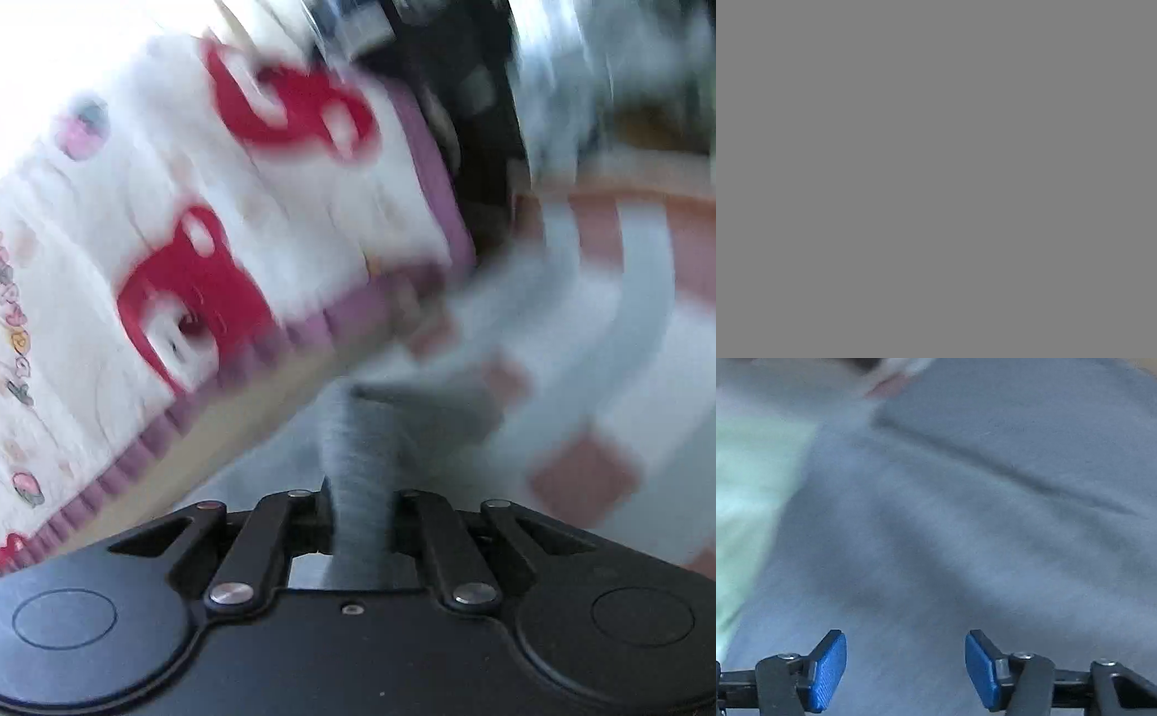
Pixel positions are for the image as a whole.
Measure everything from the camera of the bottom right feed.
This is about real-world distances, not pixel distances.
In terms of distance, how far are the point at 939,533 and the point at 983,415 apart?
0.165 meters

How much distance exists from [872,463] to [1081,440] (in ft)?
0.731

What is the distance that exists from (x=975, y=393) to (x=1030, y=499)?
15.8cm

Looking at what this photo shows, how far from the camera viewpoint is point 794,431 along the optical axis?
0.285m

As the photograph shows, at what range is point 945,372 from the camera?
1.323ft

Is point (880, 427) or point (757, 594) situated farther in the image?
point (880, 427)

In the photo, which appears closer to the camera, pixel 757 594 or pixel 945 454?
pixel 757 594

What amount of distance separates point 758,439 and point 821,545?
11.8 centimetres

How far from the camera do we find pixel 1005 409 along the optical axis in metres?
0.374

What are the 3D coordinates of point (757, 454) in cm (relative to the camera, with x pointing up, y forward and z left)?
(6.6, 26.9, 14.0)

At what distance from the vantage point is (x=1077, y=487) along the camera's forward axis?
1.062 feet

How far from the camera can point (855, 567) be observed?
235 millimetres

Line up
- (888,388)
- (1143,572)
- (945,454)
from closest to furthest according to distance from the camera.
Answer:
1. (1143,572)
2. (945,454)
3. (888,388)

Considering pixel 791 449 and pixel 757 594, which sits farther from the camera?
pixel 791 449

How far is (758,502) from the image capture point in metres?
0.242

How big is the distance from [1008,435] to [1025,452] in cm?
2.5

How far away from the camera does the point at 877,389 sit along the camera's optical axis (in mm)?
377

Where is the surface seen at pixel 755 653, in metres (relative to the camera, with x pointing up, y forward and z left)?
(-0.068, 0.195, 0.105)

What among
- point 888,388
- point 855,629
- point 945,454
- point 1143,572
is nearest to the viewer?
point 855,629

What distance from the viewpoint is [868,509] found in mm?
255

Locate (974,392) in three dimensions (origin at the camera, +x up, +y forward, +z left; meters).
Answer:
(0.155, 0.385, -0.043)

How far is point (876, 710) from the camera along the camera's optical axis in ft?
0.626

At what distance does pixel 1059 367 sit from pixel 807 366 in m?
0.320
